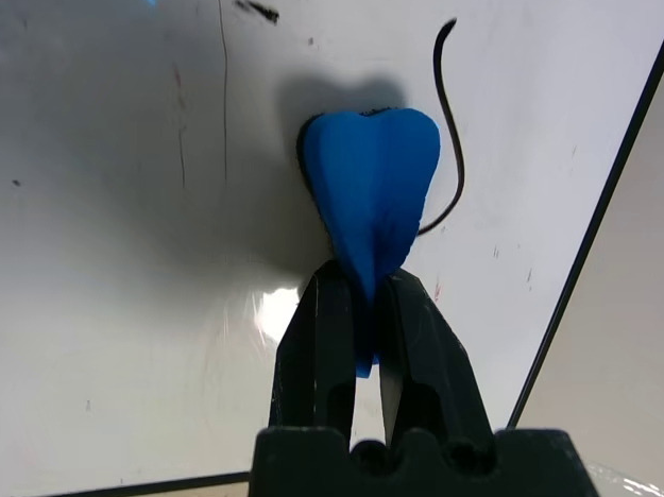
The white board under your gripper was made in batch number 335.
Operator: Find the distance between the black squiggle at pixel (460, 165) and the camera. (in cm) Answer in JSON.
Robot: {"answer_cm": 13.6}
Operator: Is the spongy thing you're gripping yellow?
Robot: No, the thing in my gripper is blue.
Operator: Any idea how far the eraser at pixel (371, 185) is from the black squiggle at pixel (460, 165), in cm? Answer in JSON.
Robot: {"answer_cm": 4.5}
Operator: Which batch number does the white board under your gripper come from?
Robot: Batch 335
Operator: Please report the distance between the lens and the surface at (118, 181). (in cm) Answer in JSON.
Robot: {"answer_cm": 9.9}
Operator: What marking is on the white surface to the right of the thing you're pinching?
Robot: A curved black line
Operator: For the log: distance between the surface at (457, 396) and the surface at (397, 375), in cm? Answer in JSON.
Robot: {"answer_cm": 1.3}
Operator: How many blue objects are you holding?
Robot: One
